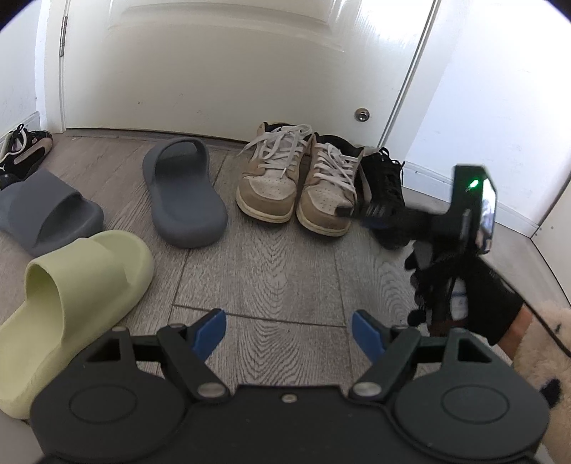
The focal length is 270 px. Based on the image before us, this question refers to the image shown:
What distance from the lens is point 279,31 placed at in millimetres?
370

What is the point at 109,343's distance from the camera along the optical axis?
7.4cm

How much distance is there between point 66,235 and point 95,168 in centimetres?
21.8

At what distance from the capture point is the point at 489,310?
19.4cm

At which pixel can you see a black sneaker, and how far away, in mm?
[387,185], 431 mm

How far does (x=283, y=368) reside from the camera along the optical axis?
24.0 cm

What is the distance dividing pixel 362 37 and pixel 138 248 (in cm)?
51.0

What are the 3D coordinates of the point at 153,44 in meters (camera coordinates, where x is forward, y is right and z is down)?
(0.355, -0.273, -0.396)

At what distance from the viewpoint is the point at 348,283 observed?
0.341 metres

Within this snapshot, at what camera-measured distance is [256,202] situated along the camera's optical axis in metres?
0.357

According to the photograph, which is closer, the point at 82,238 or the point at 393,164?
the point at 82,238

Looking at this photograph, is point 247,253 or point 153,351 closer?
point 153,351

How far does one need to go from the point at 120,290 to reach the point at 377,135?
1.792ft

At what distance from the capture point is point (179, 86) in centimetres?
42.9

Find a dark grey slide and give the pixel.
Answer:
[182,192]

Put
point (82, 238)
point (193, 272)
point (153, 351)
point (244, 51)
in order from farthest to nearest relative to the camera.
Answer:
point (244, 51) → point (193, 272) → point (82, 238) → point (153, 351)

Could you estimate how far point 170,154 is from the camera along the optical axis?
376mm

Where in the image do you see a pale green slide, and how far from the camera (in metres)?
(71, 296), 0.157 metres

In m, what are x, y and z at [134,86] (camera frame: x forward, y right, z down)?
(0.411, -0.331, -0.335)

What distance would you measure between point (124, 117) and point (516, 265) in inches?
41.20
